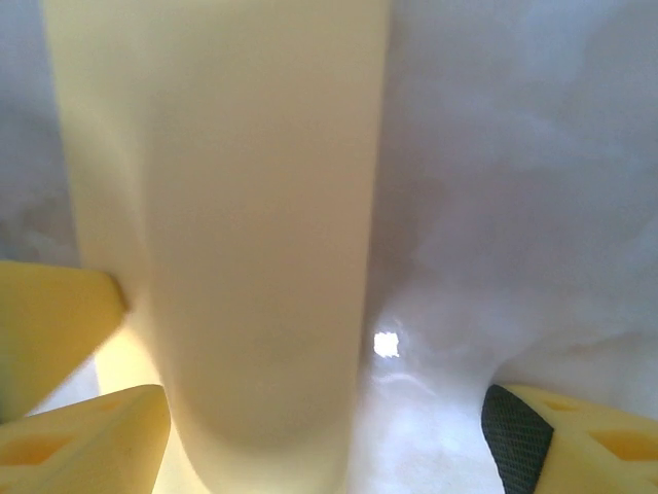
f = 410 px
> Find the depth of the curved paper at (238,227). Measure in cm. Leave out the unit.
9.6
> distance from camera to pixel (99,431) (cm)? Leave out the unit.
6.8
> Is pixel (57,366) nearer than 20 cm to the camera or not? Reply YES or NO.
YES
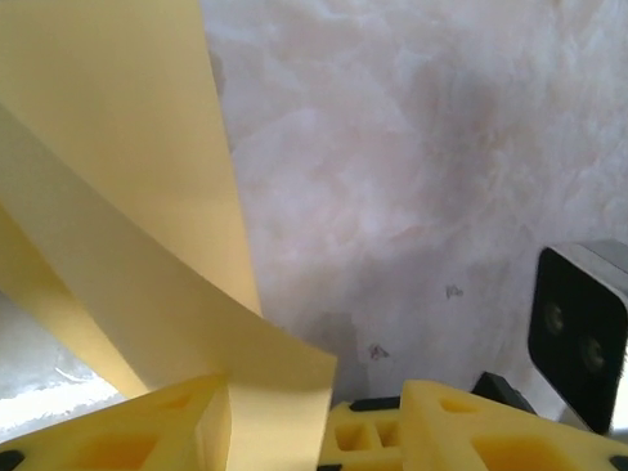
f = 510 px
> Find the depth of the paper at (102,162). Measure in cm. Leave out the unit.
11.0
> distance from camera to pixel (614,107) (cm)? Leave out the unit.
33.4
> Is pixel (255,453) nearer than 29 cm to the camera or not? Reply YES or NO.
YES
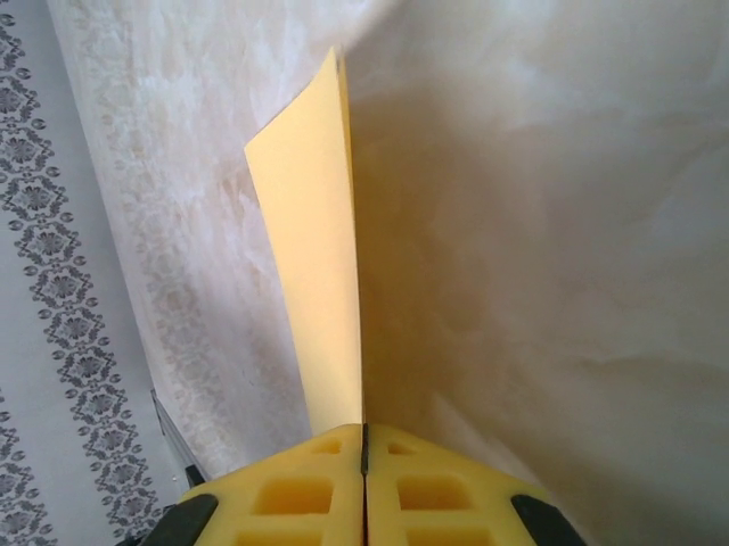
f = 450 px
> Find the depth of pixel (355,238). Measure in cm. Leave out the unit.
11.8
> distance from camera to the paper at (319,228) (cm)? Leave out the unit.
12.6
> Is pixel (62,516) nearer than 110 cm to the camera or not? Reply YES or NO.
YES
